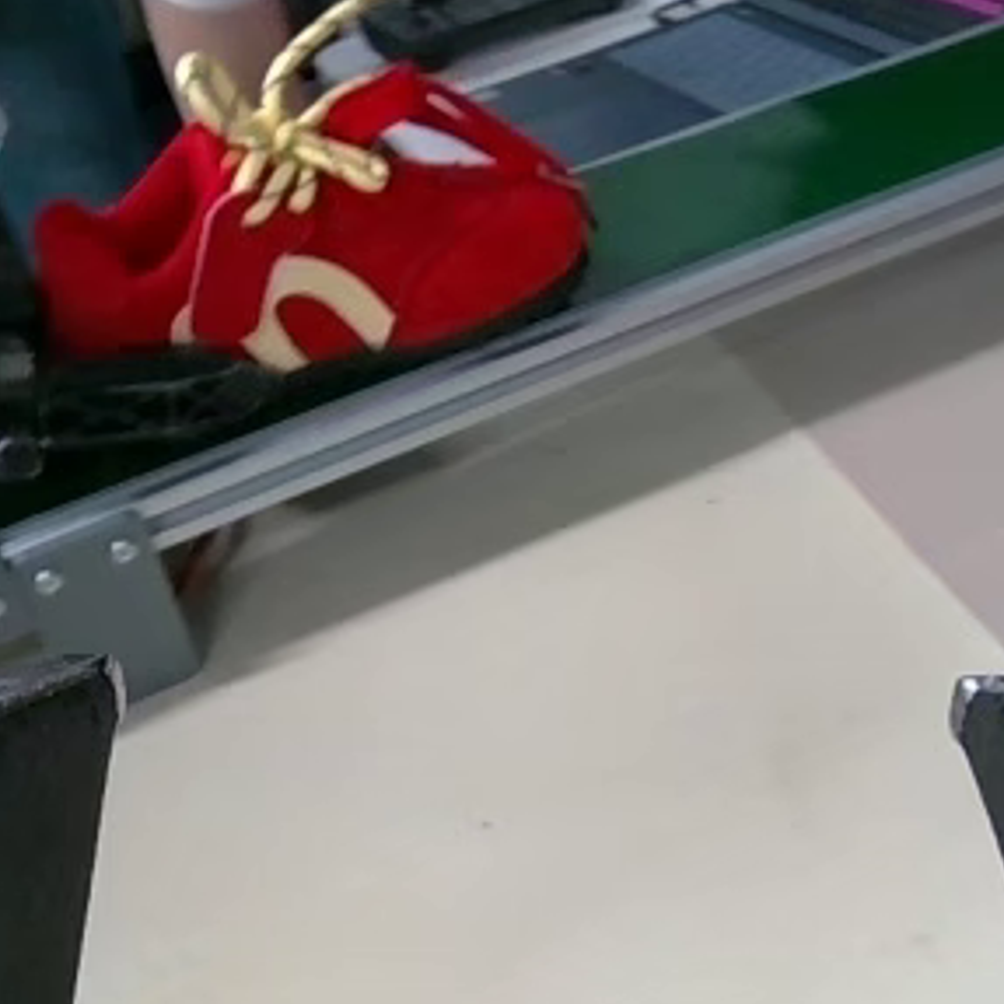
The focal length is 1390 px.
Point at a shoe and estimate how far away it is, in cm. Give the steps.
Position in the image: (288, 246)
Edge pixels: (51, 316), (508, 129)
Span in the image = √((508 - 51)² + (316 - 129)²) = 494 px
Actual span ≈ 15.3 cm
Depth = focal length × actual span / span in the image = 1390 × 15.3 / 494 = 43.1 cm
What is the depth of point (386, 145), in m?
0.418
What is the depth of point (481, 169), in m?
0.428
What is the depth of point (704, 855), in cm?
34.6
